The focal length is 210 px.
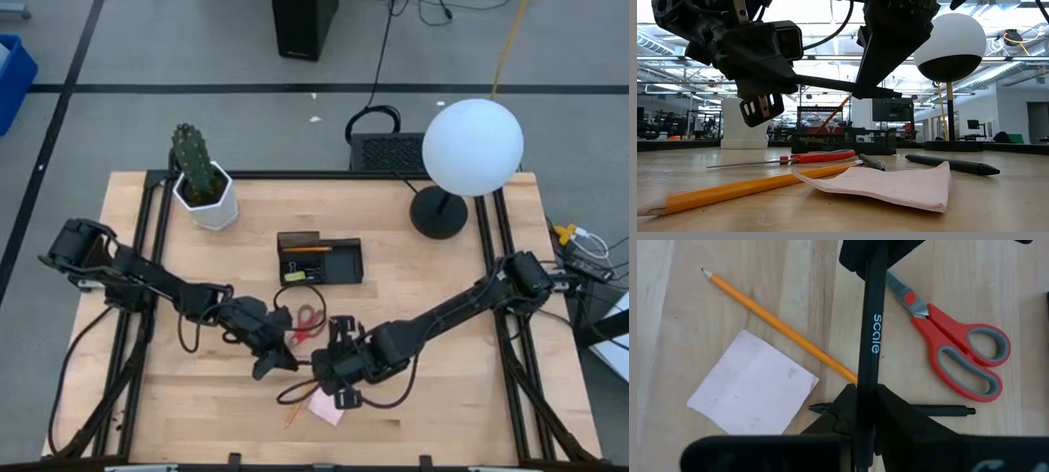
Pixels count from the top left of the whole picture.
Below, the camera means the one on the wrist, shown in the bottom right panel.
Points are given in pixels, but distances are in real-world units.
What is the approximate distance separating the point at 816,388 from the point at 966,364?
134 mm

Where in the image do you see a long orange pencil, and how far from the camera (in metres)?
[775, 324], 0.175 metres

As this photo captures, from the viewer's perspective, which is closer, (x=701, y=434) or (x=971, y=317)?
(x=701, y=434)

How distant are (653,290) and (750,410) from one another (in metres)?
0.130

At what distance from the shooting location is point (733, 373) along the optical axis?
16.9 cm

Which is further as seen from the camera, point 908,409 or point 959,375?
point 959,375

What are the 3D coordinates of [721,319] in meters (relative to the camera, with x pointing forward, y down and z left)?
(0.176, -0.031, 0.104)

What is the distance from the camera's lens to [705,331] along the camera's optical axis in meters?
0.174

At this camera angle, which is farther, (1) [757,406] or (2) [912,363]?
(2) [912,363]

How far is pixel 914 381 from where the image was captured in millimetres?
187

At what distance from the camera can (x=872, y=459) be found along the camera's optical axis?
0.098 meters

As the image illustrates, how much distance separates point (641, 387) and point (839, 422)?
0.188 metres

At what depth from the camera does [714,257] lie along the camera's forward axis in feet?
0.594

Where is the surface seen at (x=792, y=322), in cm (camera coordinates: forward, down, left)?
(18.2, -3.0, 4.5)

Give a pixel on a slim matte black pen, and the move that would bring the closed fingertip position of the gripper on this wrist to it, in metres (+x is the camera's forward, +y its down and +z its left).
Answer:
(873, 336), offset (-0.014, -0.028, -0.003)

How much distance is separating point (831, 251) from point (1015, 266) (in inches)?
7.41

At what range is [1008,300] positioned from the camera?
0.206m

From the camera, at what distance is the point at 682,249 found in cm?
17.9

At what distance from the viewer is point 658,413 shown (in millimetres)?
163
